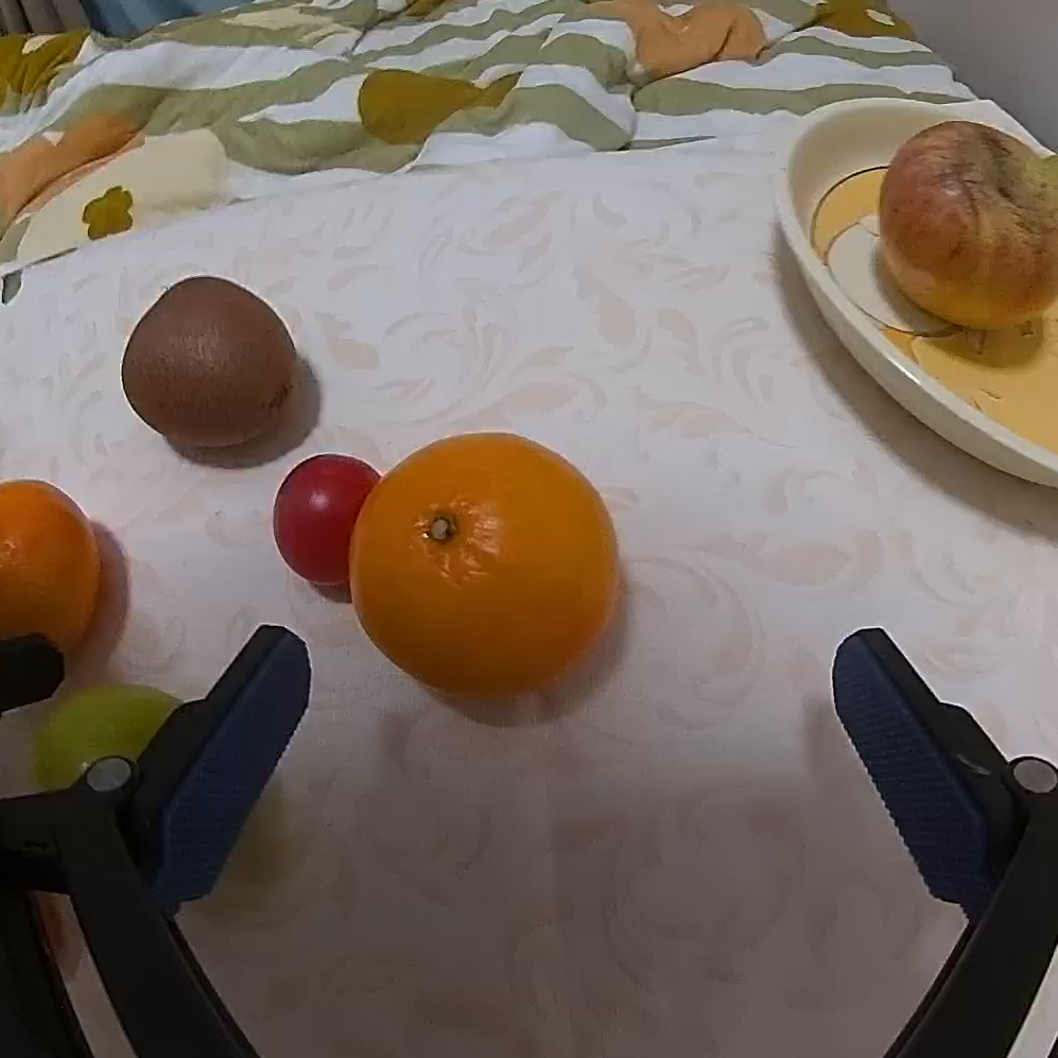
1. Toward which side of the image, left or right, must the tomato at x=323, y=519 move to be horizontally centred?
right
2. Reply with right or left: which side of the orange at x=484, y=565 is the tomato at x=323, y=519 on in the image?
left
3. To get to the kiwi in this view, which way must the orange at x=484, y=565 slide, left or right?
left
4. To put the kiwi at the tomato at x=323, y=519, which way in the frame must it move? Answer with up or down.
down
